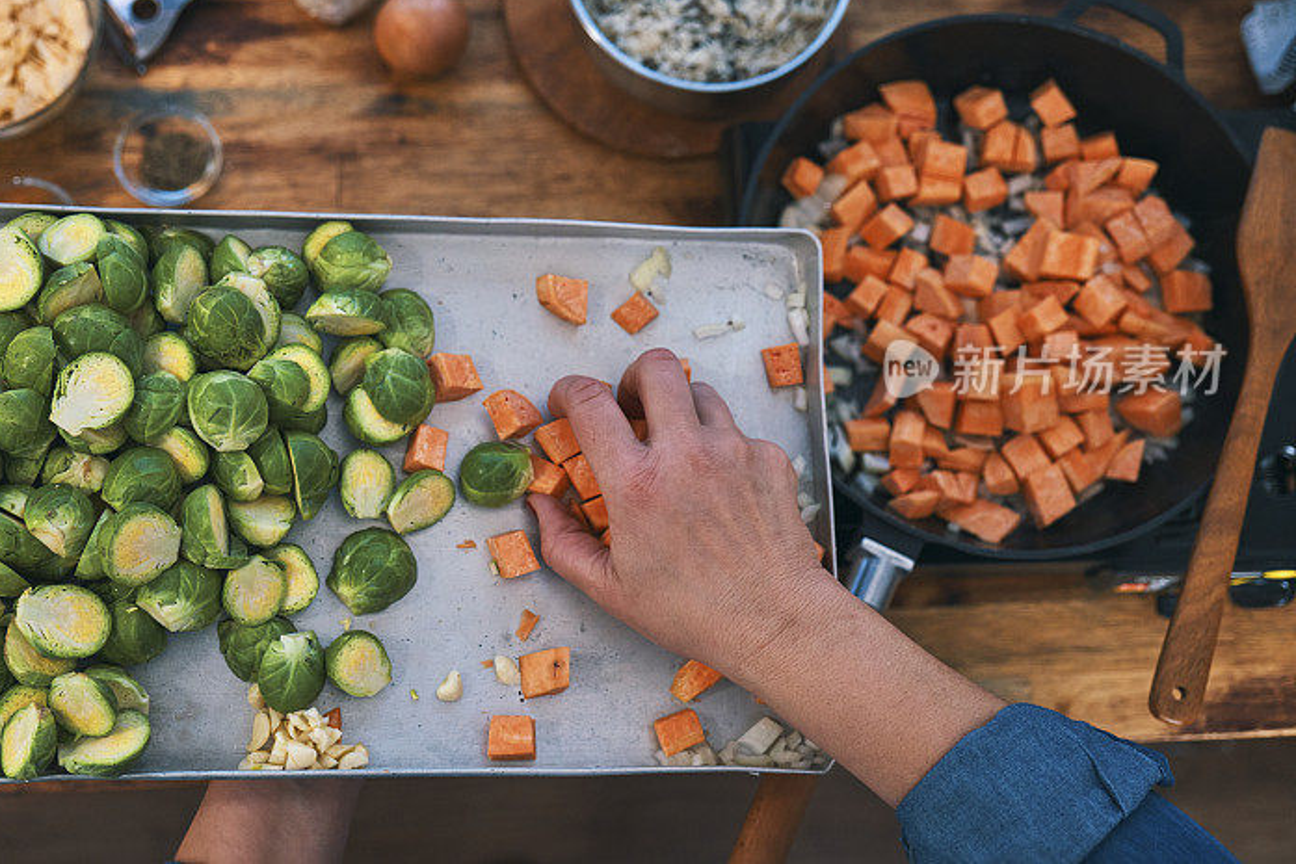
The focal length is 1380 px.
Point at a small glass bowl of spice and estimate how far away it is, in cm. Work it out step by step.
Pixel: (168, 157)
Opposite edges: (114, 166), (220, 149)
Apparent size = sqrt((220 - 114)**2 + (166 - 149)**2) = 107 px
Real size ~ 5.7 cm
Depth = focal length * real size / apparent size = 1380 * 5.7 / 107 = 73.5 cm
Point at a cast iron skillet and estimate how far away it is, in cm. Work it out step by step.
Pixel: (1137, 129)
Opposite edges: (1014, 17), (1125, 536)
Apparent size = sqrt((1125 - 1014)**2 + (536 - 17)**2) = 531 px
Real size ~ 27.5 cm
Depth = focal length * real size / apparent size = 1380 * 27.5 / 531 = 71.5 cm
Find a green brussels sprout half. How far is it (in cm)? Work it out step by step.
Pixel: (64, 621)
Opposite edges: (15, 610), (110, 630)
Apparent size = sqrt((110 - 15)**2 + (630 - 610)**2) = 97 px
Real size ~ 3.9 cm
Depth = focal length * real size / apparent size = 1380 * 3.9 / 97 = 55.5 cm
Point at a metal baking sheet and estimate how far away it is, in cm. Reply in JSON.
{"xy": [450, 575], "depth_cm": 61.7}
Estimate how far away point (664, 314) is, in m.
0.65
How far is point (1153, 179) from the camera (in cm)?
75.5
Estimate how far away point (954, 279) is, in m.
0.72
